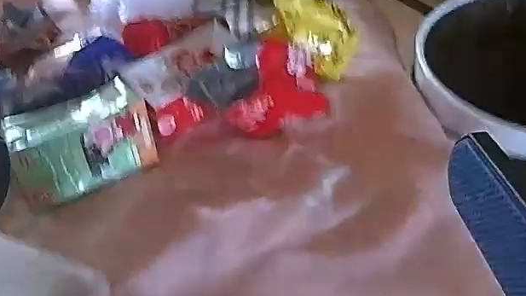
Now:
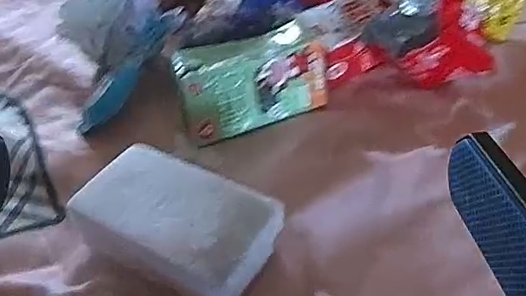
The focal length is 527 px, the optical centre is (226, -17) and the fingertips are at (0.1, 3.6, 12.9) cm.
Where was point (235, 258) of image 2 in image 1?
out of view
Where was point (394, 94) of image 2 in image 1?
[226, 145]
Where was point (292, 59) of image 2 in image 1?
[117, 121]
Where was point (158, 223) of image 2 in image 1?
out of view
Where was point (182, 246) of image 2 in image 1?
out of view
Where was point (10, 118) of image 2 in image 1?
out of view
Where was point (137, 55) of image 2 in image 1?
out of view
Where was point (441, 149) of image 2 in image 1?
[273, 201]
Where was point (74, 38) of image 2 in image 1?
out of view
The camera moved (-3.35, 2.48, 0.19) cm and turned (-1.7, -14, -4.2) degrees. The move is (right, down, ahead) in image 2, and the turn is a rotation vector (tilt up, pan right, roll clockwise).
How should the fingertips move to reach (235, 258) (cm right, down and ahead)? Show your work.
In image 1: out of view, so can't triangulate
Depth by eye ≈ 17.6 cm
Right of the camera ≈ 0.3 cm
Down from the camera ≈ 10.2 cm
Offset = (right, down, depth) - fingertips = (0.3, 10.2, 17.6) - (0.1, 3.6, 12.9) = (0.2, 6.6, 4.7) cm
Between the fingers? no
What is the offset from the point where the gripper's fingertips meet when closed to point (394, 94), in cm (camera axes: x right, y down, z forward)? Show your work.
In image 1: (226, 145)
Lens distortion: too large to triangulate
Depth by eye ≈ 30.6 cm
Right of the camera ≈ 10.3 cm
Down from the camera ≈ 6.8 cm
Offset = (right, down, depth) - fingertips = (10.3, 6.8, 30.6) - (0.1, 3.6, 12.9) = (10.2, 3.2, 17.7) cm
Between the fingers? no
